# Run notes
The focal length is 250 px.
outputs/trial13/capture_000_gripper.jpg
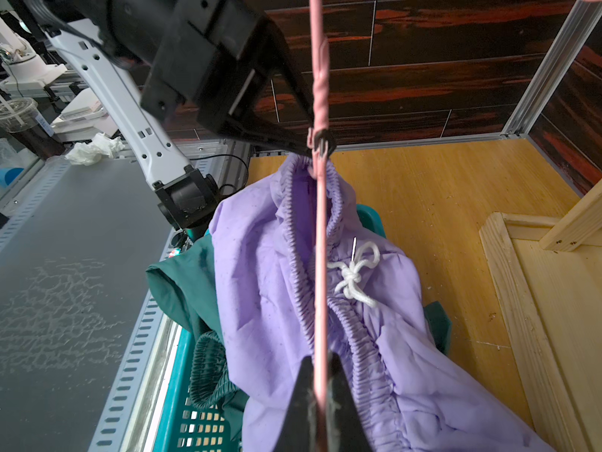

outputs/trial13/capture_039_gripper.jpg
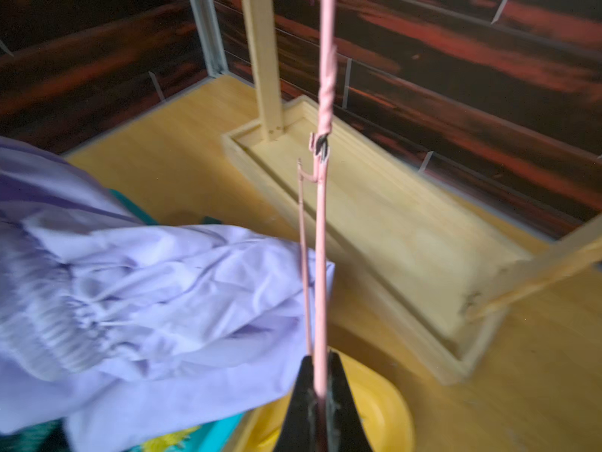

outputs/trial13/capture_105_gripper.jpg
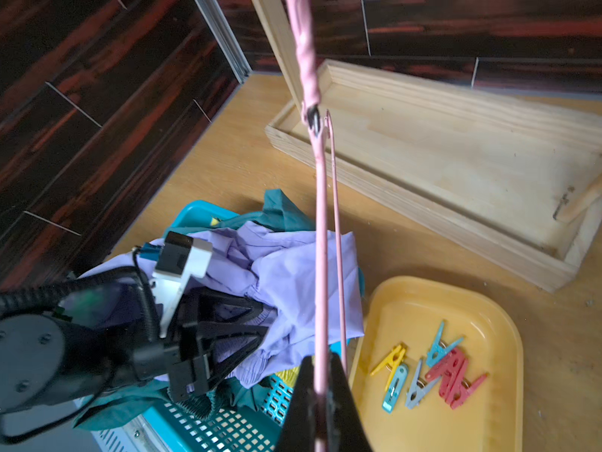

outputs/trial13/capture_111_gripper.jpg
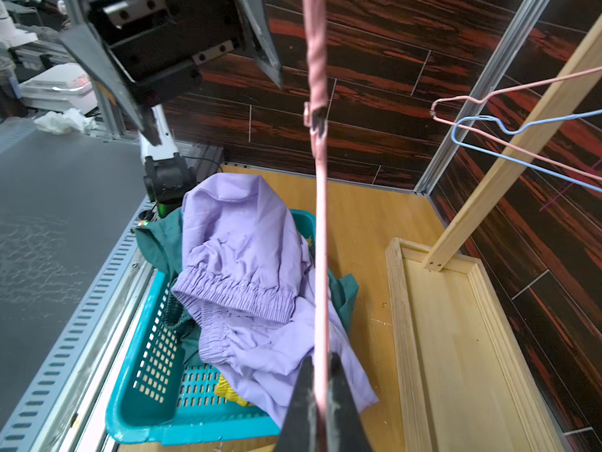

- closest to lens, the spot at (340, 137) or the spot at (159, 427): the spot at (159, 427)
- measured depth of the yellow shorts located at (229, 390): 343 millimeters
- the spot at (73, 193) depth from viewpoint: 598 millimeters
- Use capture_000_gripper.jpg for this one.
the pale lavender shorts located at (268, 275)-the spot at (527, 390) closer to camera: the pale lavender shorts located at (268, 275)
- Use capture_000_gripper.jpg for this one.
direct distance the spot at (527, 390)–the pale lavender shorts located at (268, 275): 363 millimeters
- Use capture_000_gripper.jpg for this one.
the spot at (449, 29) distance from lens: 511 millimeters
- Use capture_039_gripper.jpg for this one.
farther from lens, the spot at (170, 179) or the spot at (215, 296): the spot at (170, 179)
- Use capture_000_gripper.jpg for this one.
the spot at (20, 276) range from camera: 503 millimeters
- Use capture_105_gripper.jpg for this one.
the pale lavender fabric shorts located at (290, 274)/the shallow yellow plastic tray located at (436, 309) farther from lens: the shallow yellow plastic tray
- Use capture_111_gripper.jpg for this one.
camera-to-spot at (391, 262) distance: 600 millimeters
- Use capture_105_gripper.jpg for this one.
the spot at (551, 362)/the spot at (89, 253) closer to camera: the spot at (551, 362)
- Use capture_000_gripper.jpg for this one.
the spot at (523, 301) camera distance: 334 millimeters
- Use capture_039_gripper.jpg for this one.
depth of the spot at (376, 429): 311 millimeters
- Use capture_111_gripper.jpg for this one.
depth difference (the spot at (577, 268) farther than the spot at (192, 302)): 74 millimeters
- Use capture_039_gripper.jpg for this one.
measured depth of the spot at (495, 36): 356 millimeters
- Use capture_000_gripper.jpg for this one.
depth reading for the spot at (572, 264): 396 millimeters
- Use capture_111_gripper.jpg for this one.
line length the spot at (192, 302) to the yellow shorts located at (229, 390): 122 millimeters
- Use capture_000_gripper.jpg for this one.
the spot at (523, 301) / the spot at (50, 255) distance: 826 millimeters
